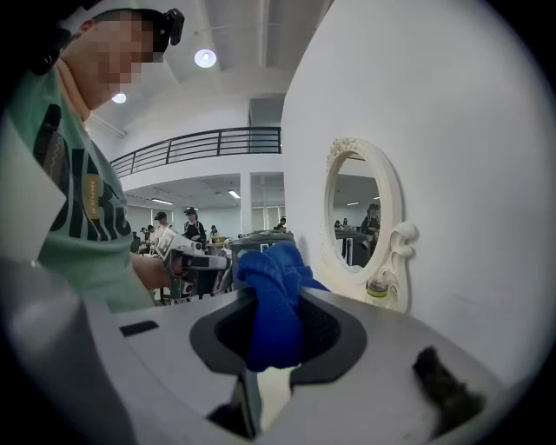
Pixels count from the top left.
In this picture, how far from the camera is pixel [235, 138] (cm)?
I'd say 294.0 centimeters.
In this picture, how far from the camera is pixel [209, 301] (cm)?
I'd say 7.1 centimeters.
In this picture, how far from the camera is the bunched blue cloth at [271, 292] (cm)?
I'd say 8.8 centimeters.
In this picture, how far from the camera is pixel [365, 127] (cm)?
I'd say 40.0 centimeters.
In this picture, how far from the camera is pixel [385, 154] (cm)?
I'd say 33.8 centimeters.
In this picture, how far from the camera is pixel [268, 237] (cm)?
I'd say 126.2 centimeters.
